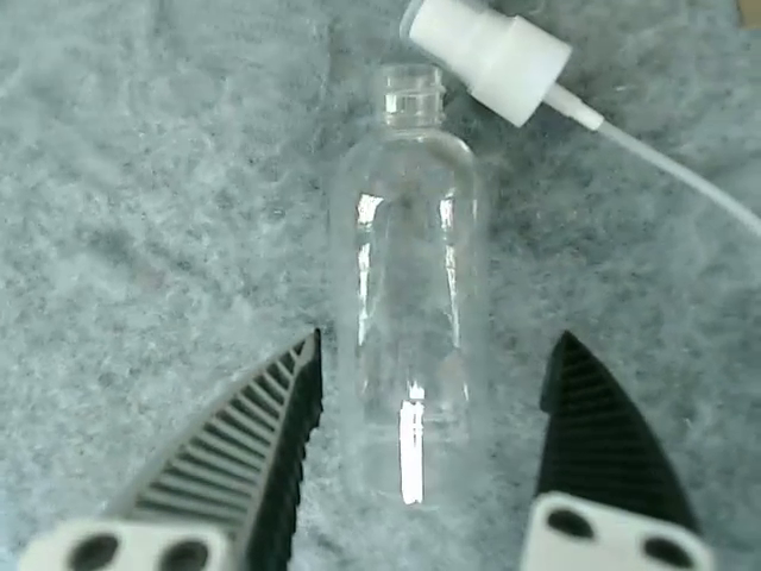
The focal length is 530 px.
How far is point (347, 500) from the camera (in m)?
0.177
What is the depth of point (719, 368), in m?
0.157
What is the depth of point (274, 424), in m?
0.099
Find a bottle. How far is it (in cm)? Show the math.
Pixel: (392, 463)
Opposite edges: (406, 64), (411, 504)
Size in the image = √((411 - 406)² + (504 - 64)²) = 440 px
True size ≈ 13.5 cm
Distance = focal length × true size / size in the image = 530 × 13.5 / 440 = 16.3 cm
